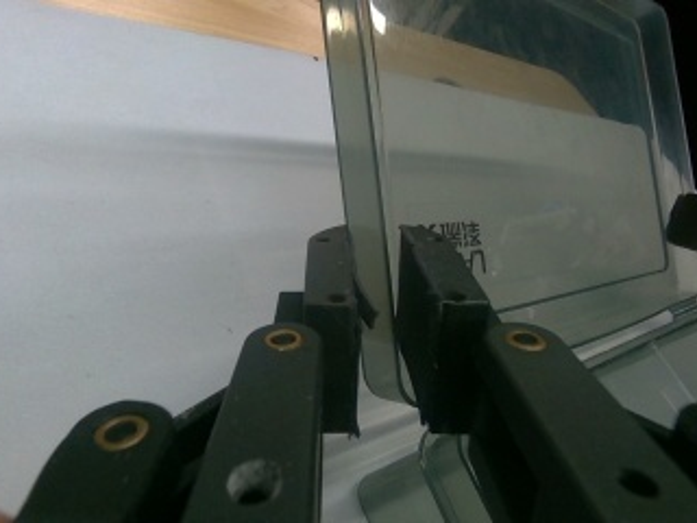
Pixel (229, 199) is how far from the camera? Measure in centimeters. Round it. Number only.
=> 15
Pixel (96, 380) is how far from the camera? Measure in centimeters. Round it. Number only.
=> 10
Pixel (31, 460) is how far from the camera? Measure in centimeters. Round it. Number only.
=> 9
